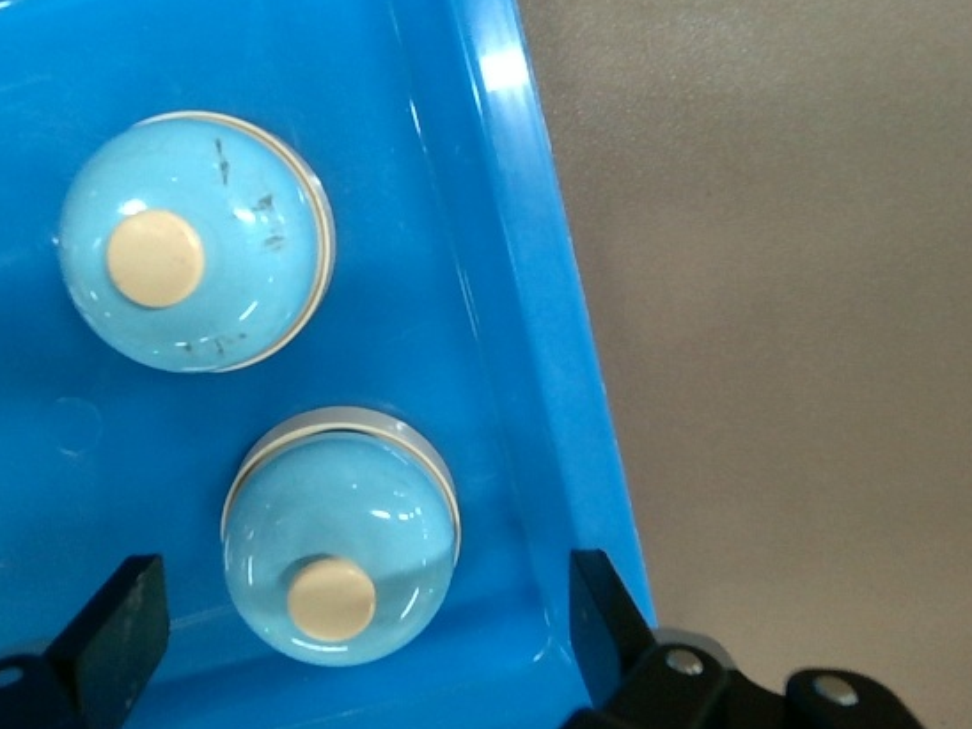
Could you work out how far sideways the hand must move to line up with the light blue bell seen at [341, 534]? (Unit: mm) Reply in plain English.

To line the gripper up with the light blue bell seen at [341, 534], it needs to move 6 millimetres to the left.

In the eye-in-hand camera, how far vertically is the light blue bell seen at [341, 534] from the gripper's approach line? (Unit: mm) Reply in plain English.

To bring the jaws onto the light blue bell seen at [341, 534] vertically in the wrist view, the gripper should travel 9 millimetres up.

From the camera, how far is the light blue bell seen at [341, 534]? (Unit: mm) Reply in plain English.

In camera coordinates, the light blue bell seen at [341, 534] has a depth of 159 millimetres.

